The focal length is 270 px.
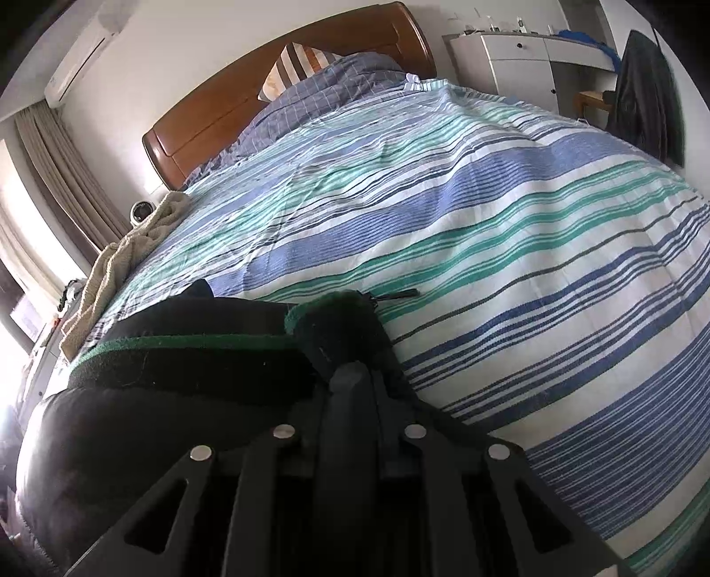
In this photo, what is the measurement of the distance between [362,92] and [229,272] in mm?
1055

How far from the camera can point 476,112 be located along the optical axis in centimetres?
27.1

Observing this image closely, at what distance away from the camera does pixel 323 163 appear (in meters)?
0.409

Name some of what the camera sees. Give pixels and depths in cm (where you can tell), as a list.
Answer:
- jacket (177, 400): 10.8 cm
- bedspread (532, 249): 12.0 cm
- chair (648, 89)

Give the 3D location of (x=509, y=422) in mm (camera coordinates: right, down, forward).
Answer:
(58, 41, 82)

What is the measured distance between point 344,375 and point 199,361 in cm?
7.1

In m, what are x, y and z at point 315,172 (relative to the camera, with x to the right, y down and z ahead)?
(-0.053, -0.206, 0.379)

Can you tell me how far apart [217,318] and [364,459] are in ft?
0.376

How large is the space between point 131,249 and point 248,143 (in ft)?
2.696

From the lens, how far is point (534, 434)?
0.244 feet

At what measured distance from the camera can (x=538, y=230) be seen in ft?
0.410

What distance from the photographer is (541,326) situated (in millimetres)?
97

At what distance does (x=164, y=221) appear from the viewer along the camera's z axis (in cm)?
67.7

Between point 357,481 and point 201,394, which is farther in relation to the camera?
point 201,394

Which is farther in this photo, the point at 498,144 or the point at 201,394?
the point at 498,144

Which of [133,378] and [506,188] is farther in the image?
[506,188]

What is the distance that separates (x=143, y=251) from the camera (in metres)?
0.606

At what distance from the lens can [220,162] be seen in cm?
125.5
